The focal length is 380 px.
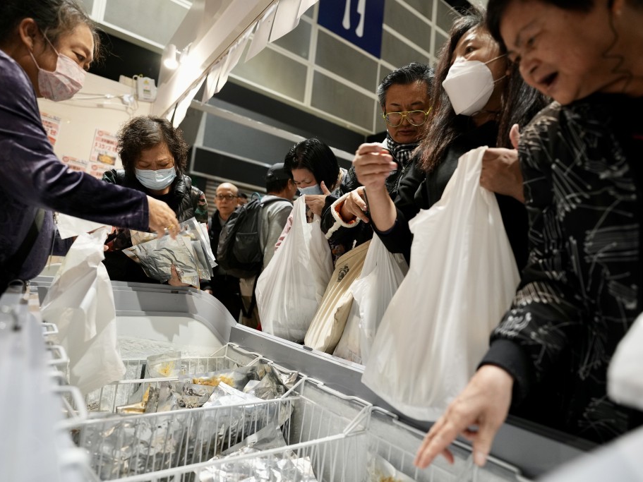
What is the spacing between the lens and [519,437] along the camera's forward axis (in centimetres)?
62

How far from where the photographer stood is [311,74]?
4.84m

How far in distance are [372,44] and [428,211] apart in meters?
4.29

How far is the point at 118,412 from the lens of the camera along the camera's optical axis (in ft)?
3.32

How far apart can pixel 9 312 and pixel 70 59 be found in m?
0.77

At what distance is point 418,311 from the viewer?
2.38ft

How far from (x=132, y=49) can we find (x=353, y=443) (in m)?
4.58

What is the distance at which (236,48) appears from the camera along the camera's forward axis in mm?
2308

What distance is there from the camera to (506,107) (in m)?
0.92

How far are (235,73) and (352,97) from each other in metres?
1.65

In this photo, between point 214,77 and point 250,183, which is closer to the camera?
point 214,77

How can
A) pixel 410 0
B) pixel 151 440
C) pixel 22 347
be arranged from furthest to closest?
pixel 410 0 → pixel 151 440 → pixel 22 347

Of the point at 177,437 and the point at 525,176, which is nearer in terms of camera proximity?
the point at 525,176

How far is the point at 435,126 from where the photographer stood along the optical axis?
1.09 metres

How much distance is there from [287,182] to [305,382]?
1644 millimetres

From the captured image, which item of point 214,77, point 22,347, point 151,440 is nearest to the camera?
point 22,347

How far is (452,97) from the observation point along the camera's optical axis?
3.25ft

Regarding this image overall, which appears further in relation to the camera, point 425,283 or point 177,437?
point 177,437

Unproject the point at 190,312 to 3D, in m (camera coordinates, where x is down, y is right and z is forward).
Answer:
(0.33, -0.60, 1.75)

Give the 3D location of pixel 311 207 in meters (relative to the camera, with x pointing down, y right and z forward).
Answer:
(-0.15, -0.04, 1.73)

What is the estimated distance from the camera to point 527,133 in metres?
0.71

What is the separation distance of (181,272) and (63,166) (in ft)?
3.45

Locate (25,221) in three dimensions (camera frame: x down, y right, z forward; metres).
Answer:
(-0.05, -0.72, 0.93)
